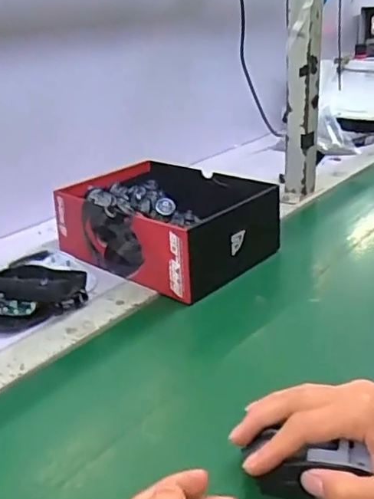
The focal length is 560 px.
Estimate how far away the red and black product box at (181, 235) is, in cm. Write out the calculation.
Endpoints: (54, 204), (279, 248)
Actual size ≈ 30.4 cm
Apparent size = √((279 - 54)² + (248 - 204)²) = 229 px
Distance = focal length × actual size / apparent size = 560 × 30.4 / 229 = 74.3 cm
